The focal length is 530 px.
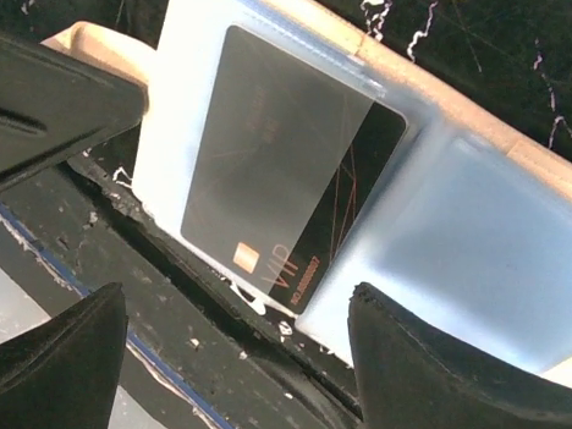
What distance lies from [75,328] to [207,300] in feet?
0.45

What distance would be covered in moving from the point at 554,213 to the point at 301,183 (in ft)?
0.21

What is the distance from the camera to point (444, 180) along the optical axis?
0.14 metres

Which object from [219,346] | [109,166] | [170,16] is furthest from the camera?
[219,346]

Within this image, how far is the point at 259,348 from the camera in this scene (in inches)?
9.20

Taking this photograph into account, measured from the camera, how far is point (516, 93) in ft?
0.41

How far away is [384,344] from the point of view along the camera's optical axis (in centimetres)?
11.2

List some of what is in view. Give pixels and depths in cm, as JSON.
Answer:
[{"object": "dark credit card", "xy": [287, 181], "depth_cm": 15.9}]

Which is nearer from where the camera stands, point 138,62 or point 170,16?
point 170,16

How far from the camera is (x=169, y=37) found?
156 mm

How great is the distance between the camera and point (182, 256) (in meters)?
0.23

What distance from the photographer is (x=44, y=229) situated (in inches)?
10.99

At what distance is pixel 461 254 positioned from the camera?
0.14 m

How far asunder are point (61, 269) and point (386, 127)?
22.0 cm

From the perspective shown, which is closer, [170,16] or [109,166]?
[170,16]

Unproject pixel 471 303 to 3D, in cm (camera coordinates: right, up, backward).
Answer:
(5.1, -2.5, -15.0)

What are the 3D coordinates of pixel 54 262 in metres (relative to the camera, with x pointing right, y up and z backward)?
(-0.130, -0.027, -0.288)
